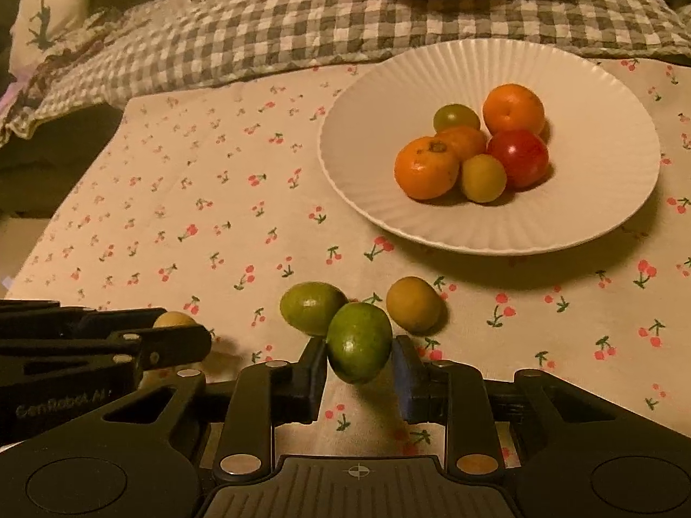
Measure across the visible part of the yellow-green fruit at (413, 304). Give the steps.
Actual size ≈ 2.9 cm
Opposite edges: (393, 284), (434, 325)
Apparent size = √((434 - 393)² + (325 - 284)²) = 58 px
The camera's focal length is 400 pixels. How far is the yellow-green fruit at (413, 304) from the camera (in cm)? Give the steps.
Depth = focal length × actual size / apparent size = 400 × 2.9 / 58 = 20.0 cm
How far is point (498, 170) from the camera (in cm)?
20.5
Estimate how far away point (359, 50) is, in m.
0.36
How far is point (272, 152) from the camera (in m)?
0.32
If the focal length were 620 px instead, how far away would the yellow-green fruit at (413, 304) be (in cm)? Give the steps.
Depth = focal length × actual size / apparent size = 620 × 2.9 / 58 = 31.0 cm
